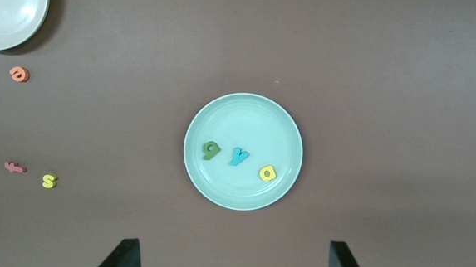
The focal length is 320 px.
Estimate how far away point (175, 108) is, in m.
0.56
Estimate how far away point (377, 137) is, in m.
0.55
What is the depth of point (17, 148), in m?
0.57
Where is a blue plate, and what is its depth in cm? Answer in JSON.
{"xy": [244, 122], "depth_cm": 54.6}
